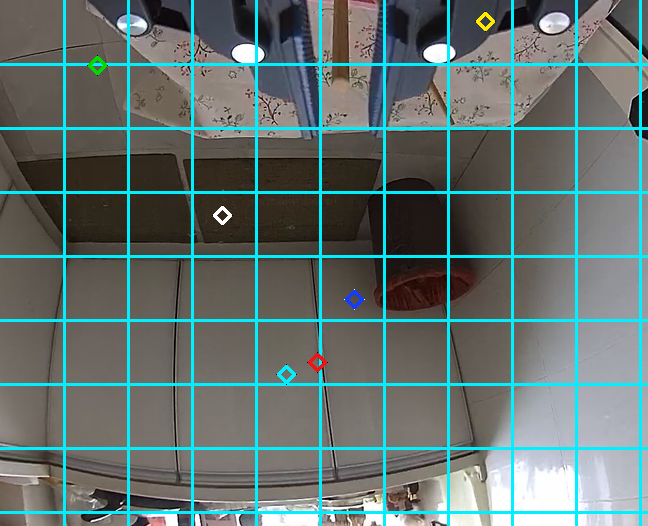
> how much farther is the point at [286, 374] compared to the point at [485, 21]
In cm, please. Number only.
92.3
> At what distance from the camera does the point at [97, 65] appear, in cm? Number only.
57.9
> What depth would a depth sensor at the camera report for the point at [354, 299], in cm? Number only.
112.3
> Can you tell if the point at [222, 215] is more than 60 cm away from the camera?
yes
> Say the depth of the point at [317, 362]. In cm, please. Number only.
101.4
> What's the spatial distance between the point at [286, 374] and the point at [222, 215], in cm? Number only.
48.5
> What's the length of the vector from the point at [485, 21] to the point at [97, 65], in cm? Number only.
78.9
